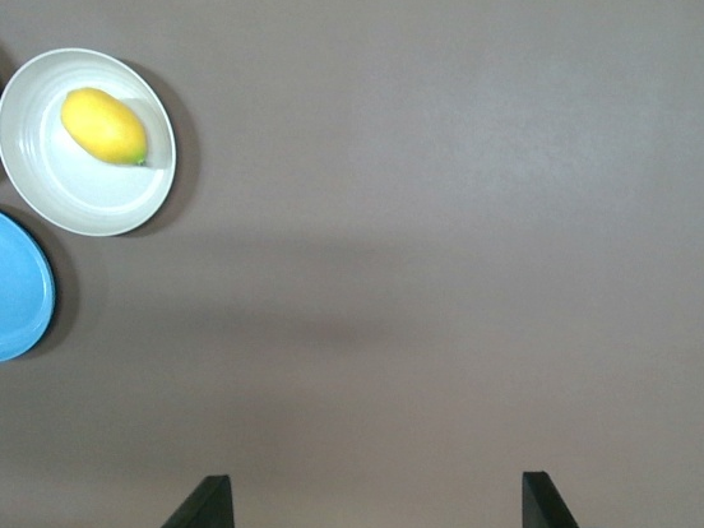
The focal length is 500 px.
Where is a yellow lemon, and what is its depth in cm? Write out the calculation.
Pixel: (105, 124)
Edges: (87, 152), (123, 104)
Apparent span = √((123 - 87)² + (152 - 104)²) = 60 px
True span ≈ 6.2 cm
Distance = focal length · true span / apparent span = 500 · 6.2 / 60 = 51.7 cm
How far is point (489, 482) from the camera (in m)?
0.644
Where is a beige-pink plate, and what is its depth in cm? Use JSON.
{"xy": [64, 189], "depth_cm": 57.1}
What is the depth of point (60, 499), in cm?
67.8
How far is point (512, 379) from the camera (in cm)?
61.0
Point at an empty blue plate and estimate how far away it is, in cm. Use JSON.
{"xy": [21, 287], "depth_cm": 59.5}
